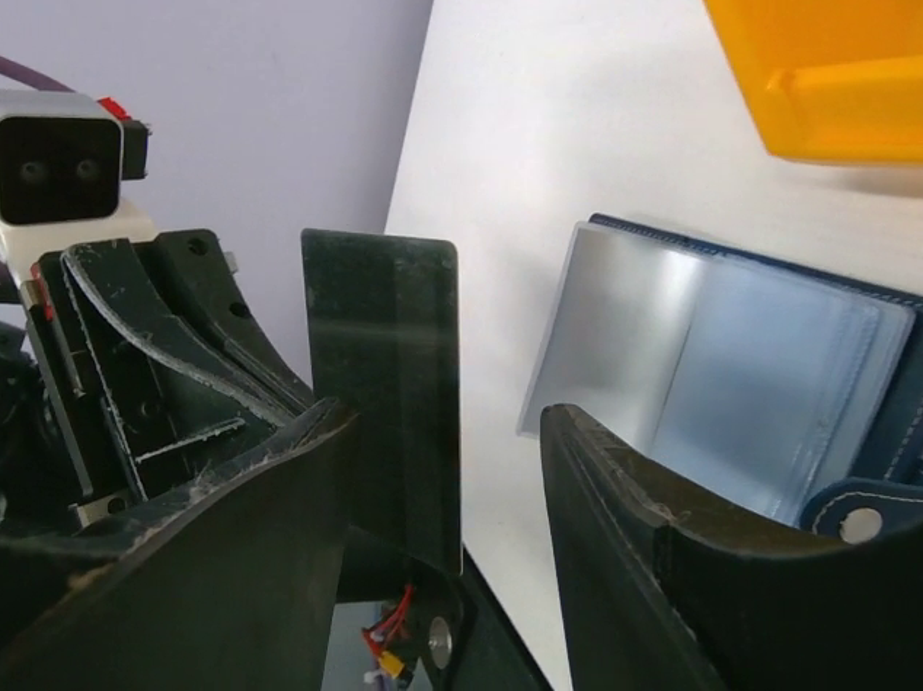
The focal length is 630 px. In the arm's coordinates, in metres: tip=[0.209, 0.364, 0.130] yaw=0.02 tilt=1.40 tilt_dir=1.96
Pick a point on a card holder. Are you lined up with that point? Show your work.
Card holder: pixel (893, 490)
Going straight down, the gripper lands at: (447, 416)
Offset right in the picture ~ 0.048 m
Offset up in the picture ~ -0.018 m
Picture right, in the arm's axes = (cos(yaw), sin(yaw)) = (cos(0.02), sin(0.02)) = (1.000, 0.020)
Picture up, in the arm's axes = (-sin(yaw), cos(yaw)) = (-0.020, 1.000)
Move = offset right * picture right + offset up * picture up = 0.048 * (1.000, 0.020) + (-0.018) * (-0.020, 1.000) = (0.048, -0.017) m
Goal = tip + move = (0.209, 0.364) + (0.048, -0.017) = (0.257, 0.347) m
Length of the move = sqrt(0.048**2 + (-0.017)**2) = 0.051 m
Lined up (within 0.02 m)? 0.051 >= 0.02, so no
